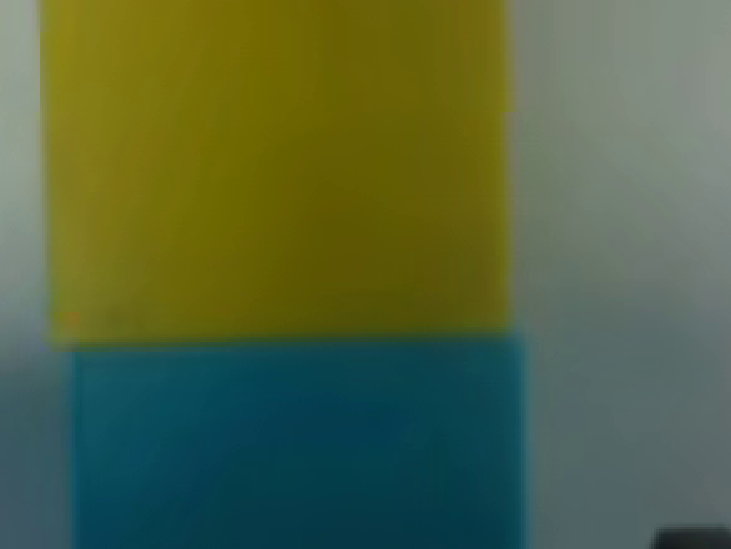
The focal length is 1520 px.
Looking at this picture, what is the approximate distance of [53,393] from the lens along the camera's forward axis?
0.507ft

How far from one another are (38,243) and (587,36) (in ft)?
0.194

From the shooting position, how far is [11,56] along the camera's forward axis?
0.499 feet

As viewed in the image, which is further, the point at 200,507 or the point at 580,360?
the point at 580,360

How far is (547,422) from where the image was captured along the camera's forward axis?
15.7 centimetres

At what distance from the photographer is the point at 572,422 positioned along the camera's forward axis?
0.157 metres

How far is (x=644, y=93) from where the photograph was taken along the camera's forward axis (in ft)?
0.507

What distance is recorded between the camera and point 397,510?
128 millimetres

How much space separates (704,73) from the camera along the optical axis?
0.155 m

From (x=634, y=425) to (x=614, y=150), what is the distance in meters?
0.028

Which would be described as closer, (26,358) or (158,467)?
(158,467)

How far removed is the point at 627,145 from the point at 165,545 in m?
0.062

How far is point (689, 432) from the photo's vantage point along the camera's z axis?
15.7 centimetres

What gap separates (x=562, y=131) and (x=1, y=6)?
0.058 meters

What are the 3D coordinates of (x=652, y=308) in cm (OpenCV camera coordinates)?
(2.9, 0.3, 15.6)

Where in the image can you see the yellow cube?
(275, 101)

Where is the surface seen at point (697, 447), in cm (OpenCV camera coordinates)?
(3.3, 1.7, 15.8)
